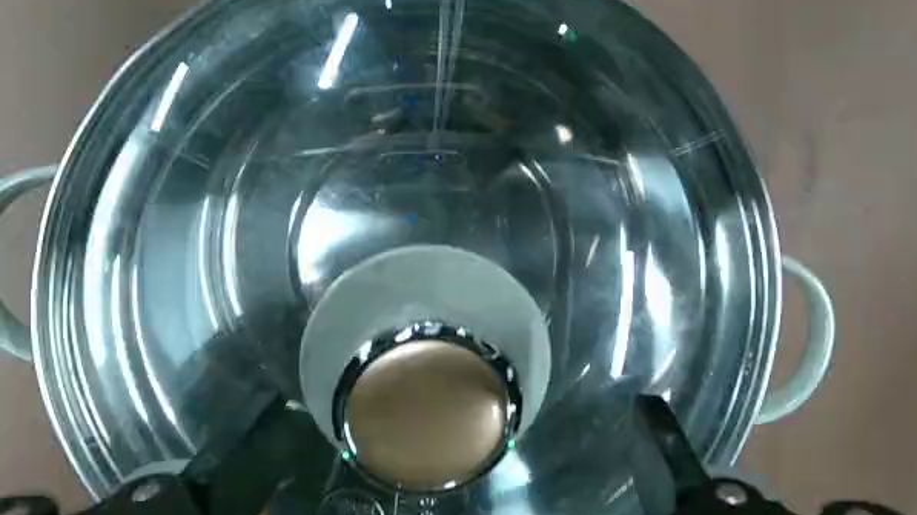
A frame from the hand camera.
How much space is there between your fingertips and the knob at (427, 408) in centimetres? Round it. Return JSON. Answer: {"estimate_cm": 3}
